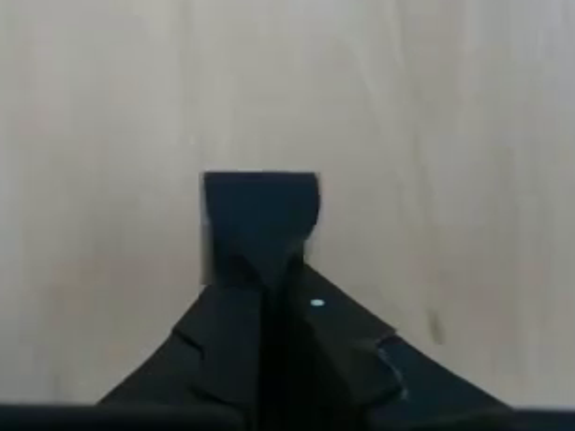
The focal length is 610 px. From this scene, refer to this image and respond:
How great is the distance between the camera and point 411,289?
0.458 feet

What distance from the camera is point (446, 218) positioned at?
0.139 m

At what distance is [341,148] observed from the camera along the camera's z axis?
13.8cm

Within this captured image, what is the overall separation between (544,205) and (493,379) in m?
0.039

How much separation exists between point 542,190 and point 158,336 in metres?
0.091

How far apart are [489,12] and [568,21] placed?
17 mm

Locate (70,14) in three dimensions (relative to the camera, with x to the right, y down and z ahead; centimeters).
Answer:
(-5.1, -4.7, 13.4)

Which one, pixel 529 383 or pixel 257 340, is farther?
pixel 529 383

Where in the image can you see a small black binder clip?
[259, 207]

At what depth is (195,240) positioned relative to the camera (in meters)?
0.137

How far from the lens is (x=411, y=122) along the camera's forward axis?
138 millimetres

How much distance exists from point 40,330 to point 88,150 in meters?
0.044

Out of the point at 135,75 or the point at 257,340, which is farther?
the point at 135,75

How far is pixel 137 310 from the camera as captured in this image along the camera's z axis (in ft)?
0.453

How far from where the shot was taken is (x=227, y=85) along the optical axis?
0.447 ft

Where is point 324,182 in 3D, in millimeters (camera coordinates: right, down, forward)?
(8, -7, 138)

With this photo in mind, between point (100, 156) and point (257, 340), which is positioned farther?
point (100, 156)

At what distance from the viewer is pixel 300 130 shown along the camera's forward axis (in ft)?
0.450
